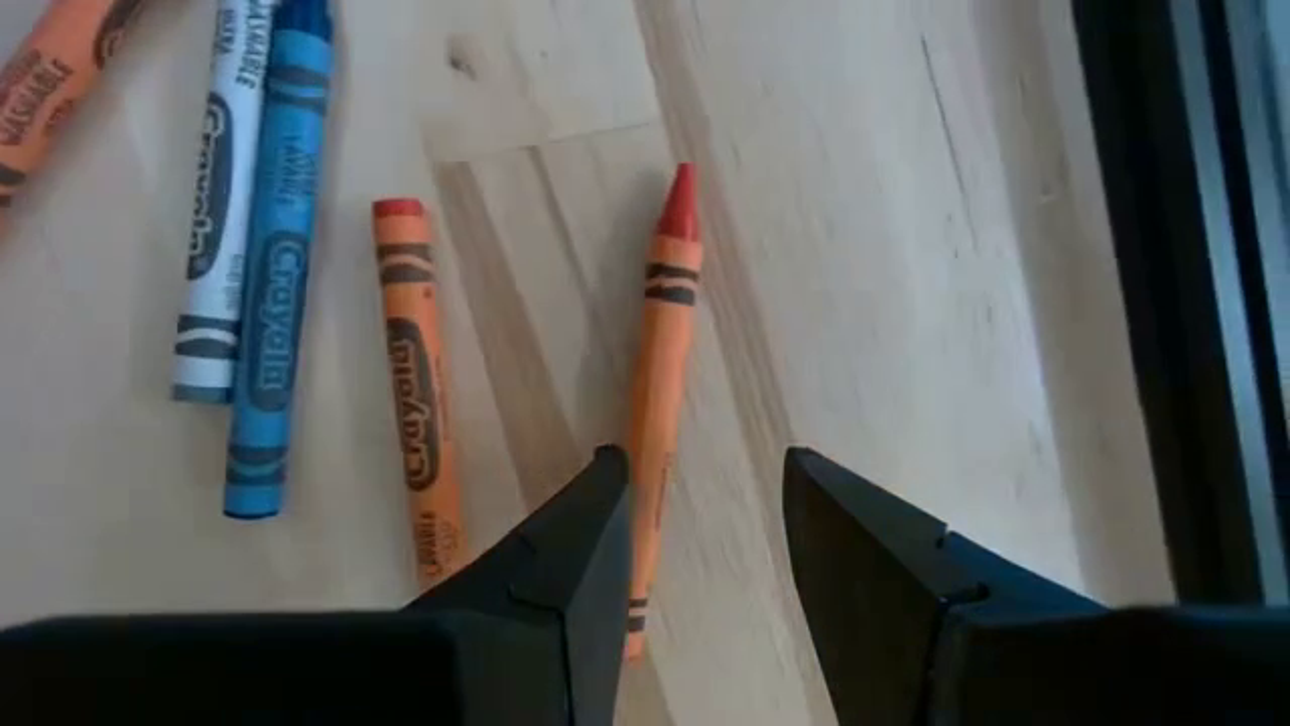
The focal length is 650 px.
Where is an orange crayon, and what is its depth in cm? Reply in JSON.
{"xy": [660, 384], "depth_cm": 11.8}
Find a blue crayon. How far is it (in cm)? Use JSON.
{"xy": [273, 285], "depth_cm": 10.2}
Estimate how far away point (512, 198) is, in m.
0.12
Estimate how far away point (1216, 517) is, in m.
0.15
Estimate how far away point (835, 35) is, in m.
0.13
